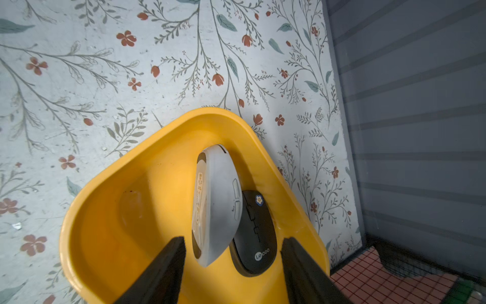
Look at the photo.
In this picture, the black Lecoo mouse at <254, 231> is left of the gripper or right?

Easy: right.

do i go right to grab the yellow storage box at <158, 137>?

no

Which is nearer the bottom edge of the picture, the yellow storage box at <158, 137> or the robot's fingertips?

The robot's fingertips are nearer the bottom of the picture than the yellow storage box at <158, 137>.

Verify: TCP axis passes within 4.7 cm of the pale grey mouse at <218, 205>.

yes

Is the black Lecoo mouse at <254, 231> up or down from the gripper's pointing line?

In the tool frame, pointing straight at the black Lecoo mouse at <254, 231> requires the gripper to move down.

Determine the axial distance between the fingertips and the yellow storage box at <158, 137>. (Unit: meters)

About 0.057 m, forward only.

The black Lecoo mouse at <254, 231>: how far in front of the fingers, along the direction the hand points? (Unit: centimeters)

Roughly 7.2 cm.

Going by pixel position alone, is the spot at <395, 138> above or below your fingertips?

The spot at <395, 138> appears above the fingertips in the photo.

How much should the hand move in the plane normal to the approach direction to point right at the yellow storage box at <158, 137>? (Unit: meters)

Move the gripper 0.060 m to the left and 0.037 m up.

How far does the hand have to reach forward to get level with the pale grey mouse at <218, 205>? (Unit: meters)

Roughly 0.045 m.

